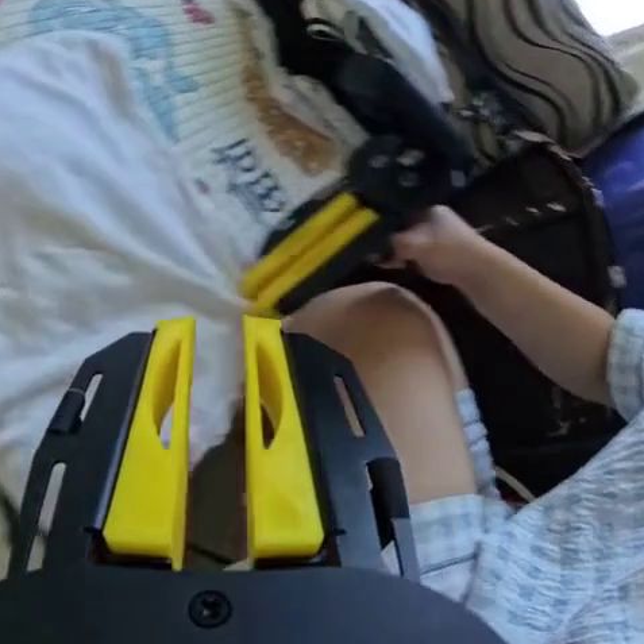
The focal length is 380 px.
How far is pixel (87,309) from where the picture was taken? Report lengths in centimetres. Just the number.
17.5
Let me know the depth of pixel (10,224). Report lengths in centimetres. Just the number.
14.3
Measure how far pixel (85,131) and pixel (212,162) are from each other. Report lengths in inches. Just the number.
4.5
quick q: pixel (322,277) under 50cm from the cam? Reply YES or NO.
YES
